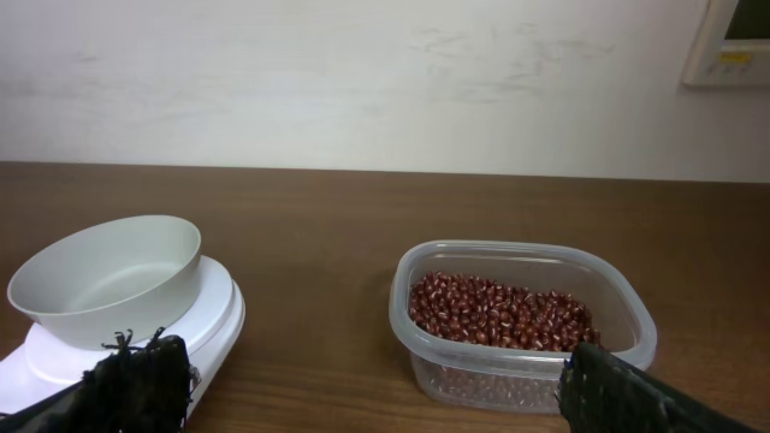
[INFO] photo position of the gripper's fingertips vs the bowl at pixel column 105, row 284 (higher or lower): Lower.
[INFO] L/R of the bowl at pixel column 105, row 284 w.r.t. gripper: Left.
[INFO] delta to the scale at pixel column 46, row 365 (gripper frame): Left: 22.8 cm; down: 13.0 cm; forward: 12.4 cm.
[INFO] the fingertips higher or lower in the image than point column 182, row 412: Higher.
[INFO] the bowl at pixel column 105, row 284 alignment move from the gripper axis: Left: 23.3 cm; down: 11.6 cm.
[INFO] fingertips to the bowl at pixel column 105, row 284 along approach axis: 19.8 cm.
